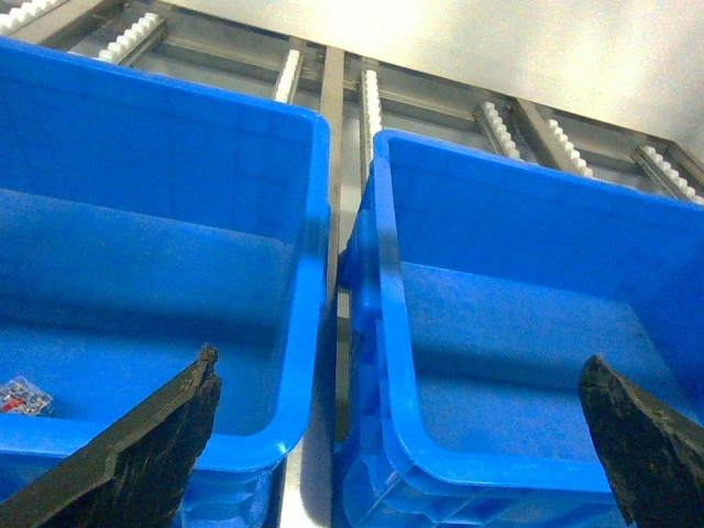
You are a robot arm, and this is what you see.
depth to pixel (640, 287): 22.7 inches
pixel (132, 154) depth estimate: 16.6 inches
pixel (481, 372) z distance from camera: 18.4 inches
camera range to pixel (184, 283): 17.1 inches
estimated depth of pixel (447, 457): 8.1 inches
